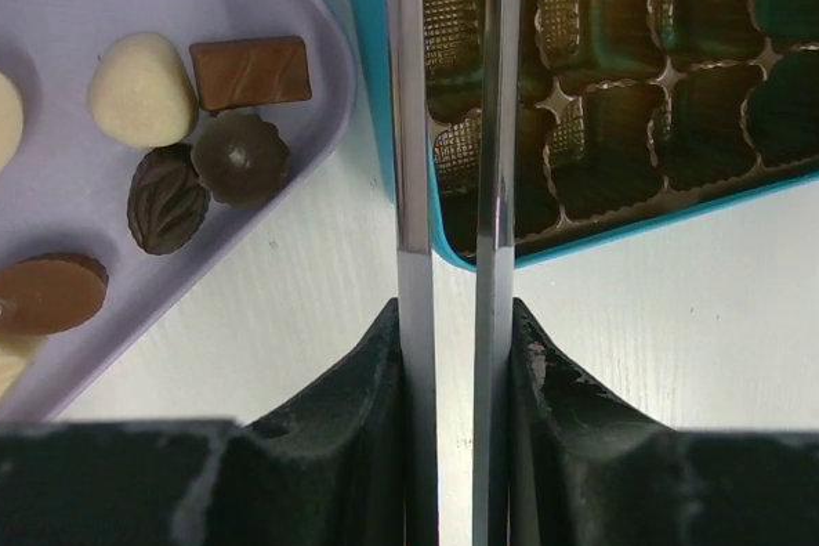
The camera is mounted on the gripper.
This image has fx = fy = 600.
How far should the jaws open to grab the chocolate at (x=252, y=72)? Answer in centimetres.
~1.9 cm
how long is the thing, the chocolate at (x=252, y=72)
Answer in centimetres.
~3.3 cm
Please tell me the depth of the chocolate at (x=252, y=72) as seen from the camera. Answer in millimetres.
~181 mm
